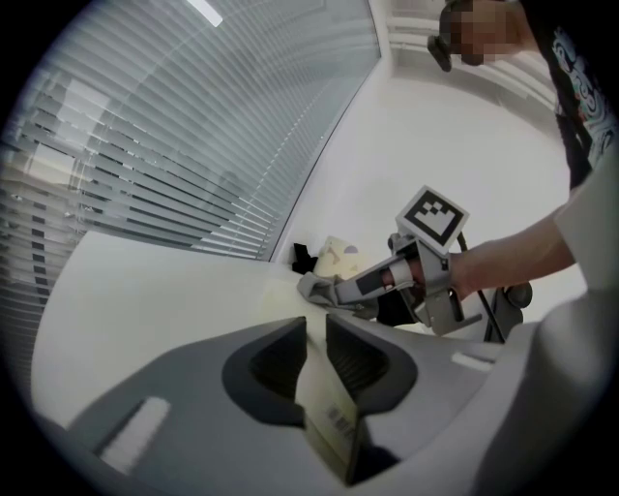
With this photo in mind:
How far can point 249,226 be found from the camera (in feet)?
1.423

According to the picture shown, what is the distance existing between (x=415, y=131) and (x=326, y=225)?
789mm

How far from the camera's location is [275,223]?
0.519m

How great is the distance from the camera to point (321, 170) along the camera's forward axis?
56.2 cm

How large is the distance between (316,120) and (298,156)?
17.6cm

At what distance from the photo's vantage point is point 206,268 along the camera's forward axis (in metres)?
0.238

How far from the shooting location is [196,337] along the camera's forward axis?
9.9 cm

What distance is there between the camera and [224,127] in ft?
0.811

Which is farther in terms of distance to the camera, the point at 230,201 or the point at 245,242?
the point at 245,242

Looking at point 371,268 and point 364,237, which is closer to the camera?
point 371,268

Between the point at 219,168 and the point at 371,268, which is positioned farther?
the point at 219,168

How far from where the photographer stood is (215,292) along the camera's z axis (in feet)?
0.607

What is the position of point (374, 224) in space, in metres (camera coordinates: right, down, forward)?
(0.305, -0.110, 0.654)

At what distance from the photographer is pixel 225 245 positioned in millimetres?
386

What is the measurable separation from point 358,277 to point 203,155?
38.0 centimetres

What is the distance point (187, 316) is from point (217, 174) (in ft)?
1.030

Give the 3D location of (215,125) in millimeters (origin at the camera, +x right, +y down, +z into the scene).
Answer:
(-207, -266, 228)

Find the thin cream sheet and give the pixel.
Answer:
(331, 419)
